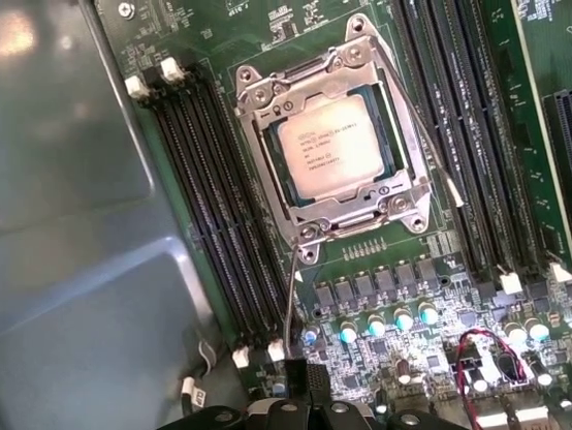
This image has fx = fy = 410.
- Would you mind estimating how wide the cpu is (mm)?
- Approximately 43mm.
